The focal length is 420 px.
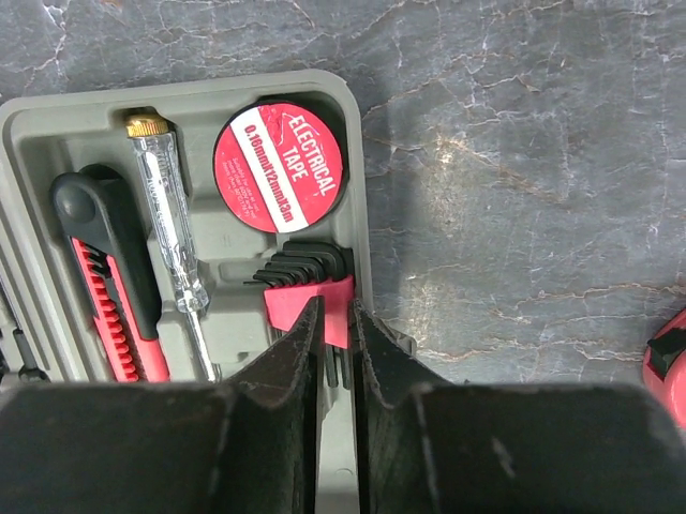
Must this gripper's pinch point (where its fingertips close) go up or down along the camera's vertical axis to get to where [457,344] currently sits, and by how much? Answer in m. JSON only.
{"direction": "down", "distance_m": 0.019}

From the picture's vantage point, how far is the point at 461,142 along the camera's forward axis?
0.485ft

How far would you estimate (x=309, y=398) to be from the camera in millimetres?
89

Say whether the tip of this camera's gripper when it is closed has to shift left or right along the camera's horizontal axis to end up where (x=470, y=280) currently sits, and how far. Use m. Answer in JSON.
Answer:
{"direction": "right", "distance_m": 0.053}

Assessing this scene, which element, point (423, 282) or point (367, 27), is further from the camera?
point (423, 282)

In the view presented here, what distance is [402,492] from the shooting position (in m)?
0.06

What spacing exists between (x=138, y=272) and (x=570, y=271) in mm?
166

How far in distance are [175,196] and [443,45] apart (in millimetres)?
105

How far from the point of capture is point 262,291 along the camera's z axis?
162mm

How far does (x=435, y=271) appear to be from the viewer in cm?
16.7

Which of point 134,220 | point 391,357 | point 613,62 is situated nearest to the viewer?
point 391,357

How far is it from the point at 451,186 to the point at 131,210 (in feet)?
0.39

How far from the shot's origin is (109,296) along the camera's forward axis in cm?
16.3

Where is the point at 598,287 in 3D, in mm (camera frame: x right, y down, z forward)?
(101, 11, 163)

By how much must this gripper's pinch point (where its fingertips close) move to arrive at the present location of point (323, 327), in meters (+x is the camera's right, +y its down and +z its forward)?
(-0.004, 0.005, -0.009)

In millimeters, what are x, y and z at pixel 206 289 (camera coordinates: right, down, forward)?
(-52, 12, 163)

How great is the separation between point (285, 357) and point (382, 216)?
0.269 ft

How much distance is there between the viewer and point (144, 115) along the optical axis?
0.444ft

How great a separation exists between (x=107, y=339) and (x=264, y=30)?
0.433ft

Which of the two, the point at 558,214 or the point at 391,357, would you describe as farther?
the point at 558,214

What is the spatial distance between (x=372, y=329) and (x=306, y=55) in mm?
95

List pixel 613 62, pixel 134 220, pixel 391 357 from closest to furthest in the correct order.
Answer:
pixel 391 357 → pixel 613 62 → pixel 134 220

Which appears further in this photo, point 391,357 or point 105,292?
point 105,292

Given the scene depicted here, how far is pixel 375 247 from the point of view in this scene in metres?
0.17

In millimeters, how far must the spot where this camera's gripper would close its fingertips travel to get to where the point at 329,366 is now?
33

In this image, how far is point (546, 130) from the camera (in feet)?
0.47

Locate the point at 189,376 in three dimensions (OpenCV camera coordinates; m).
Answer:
(-0.064, 0.049, 0.175)
